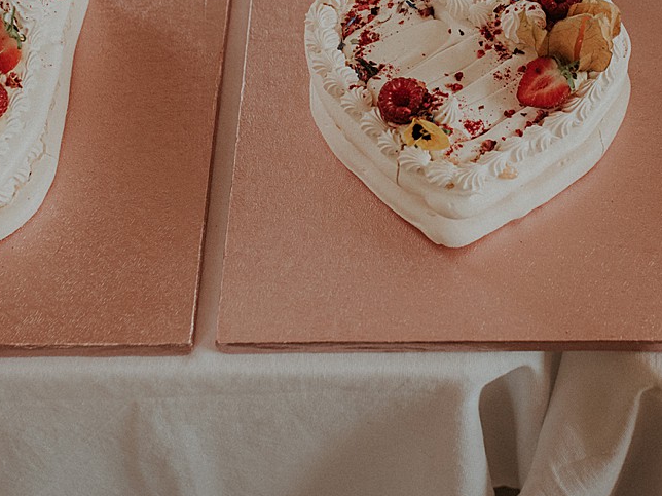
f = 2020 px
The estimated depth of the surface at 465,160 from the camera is 1167 mm.
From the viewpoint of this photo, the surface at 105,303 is 1164 mm away.
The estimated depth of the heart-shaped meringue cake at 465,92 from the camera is 1218 mm.
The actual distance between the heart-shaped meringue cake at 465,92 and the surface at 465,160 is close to 63 mm.
